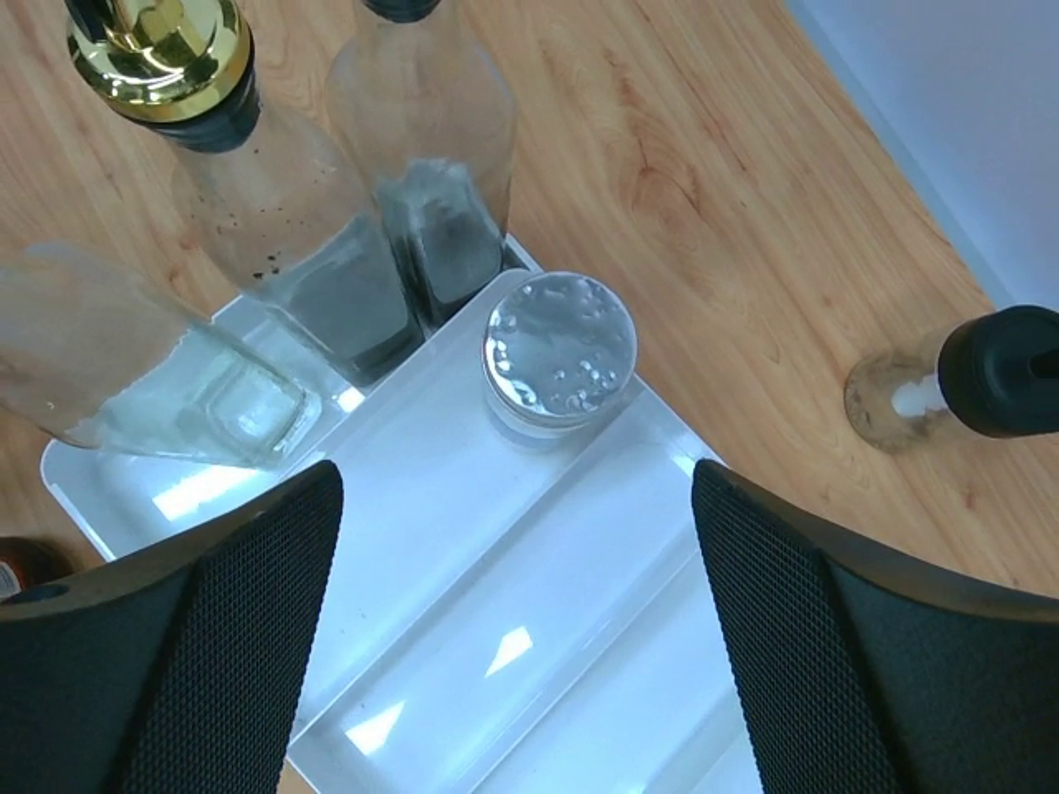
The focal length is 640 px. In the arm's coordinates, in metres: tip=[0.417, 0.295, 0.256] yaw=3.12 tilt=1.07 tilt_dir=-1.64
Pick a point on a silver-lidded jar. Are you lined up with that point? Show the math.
Silver-lidded jar: at (560, 331)
Spot straight below the gripper: (486, 508)
Error right in the picture ≈ 0.021 m
Error up in the picture ≈ 0.059 m
Picture right, in the arm's axes = (cos(yaw), sin(yaw)) = (cos(3.12), sin(3.12)) = (-1.000, 0.022)
Picture up, in the arm's axes = (-sin(yaw), cos(yaw)) = (-0.022, -1.000)
Move = error right × picture right + error up × picture up = 0.021 × (-1.000, 0.022) + 0.059 × (-0.022, -1.000) = (-0.022, -0.059) m
Target = tip + move = (0.417, 0.295) + (-0.022, -0.059) = (0.395, 0.236) m
Length of the move = √((-0.022)² + (-0.059)²) = 0.063 m
Lined up (within 0.02 m)? 0.063 ≥ 0.02, so no
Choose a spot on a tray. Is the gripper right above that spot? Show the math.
Tray: at (520, 632)
Spot straight below the gripper: (486, 508)
Error right in the picture ≈ 0.020 m
Error up in the picture ≈ -0.070 m
Picture right, in the arm's axes = (cos(yaw), sin(yaw)) = (cos(3.12), sin(3.12)) = (-1.000, 0.022)
Picture up, in the arm's axes = (-sin(yaw), cos(yaw)) = (-0.022, -1.000)
Move = error right × picture right + error up × picture up = 0.020 × (-1.000, 0.022) + (-0.070) × (-0.022, -1.000) = (-0.018, 0.070) m
Target = tip + move = (0.417, 0.295) + (-0.018, 0.070) = (0.399, 0.365) m
Length of the move = √((-0.018)² + 0.070²) = 0.072 m
Lined up (within 0.02 m)? 0.072 ≥ 0.02, so no
